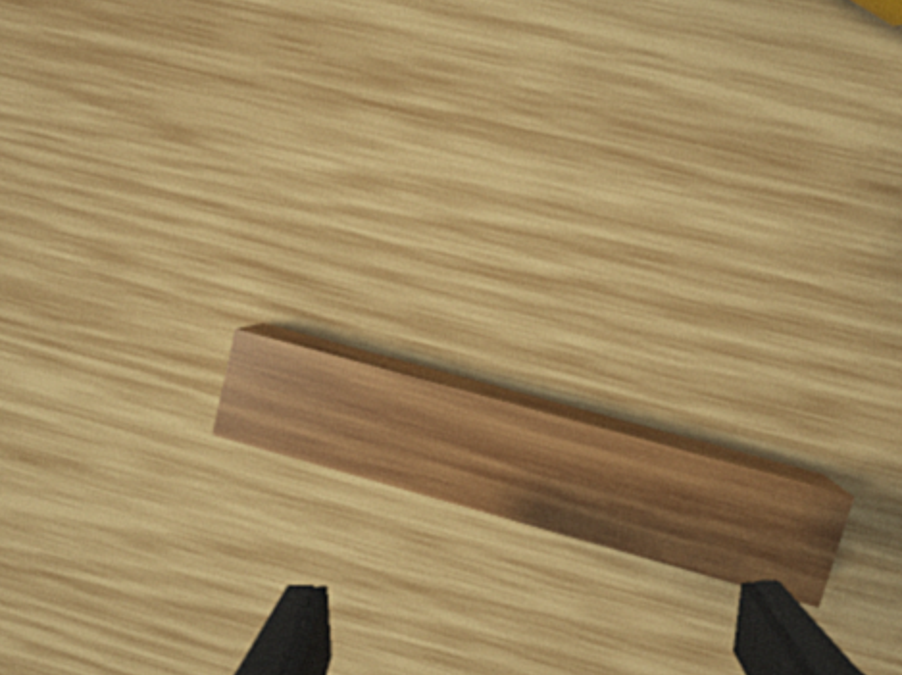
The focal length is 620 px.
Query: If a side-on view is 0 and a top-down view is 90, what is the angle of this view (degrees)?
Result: Roughly 80 degrees.
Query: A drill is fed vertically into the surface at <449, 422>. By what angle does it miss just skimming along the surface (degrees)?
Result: Roughly 90 degrees.
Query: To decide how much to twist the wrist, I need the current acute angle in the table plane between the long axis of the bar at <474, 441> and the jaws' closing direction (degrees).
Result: Roughly 14 degrees.
